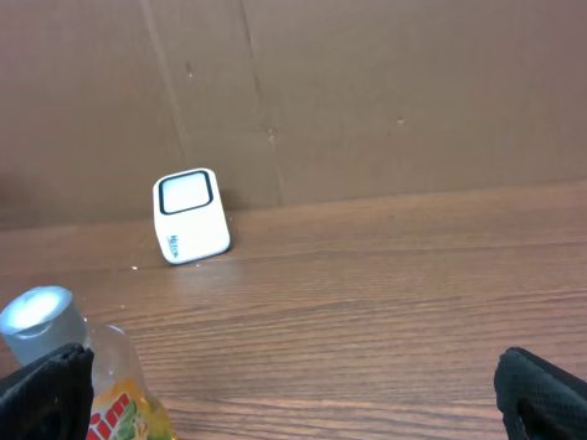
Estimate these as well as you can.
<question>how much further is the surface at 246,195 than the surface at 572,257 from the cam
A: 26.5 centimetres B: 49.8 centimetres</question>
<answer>A</answer>
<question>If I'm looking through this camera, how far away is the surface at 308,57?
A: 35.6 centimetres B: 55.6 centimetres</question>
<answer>B</answer>
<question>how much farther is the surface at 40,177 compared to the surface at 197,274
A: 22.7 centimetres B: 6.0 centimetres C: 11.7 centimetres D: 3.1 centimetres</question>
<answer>A</answer>
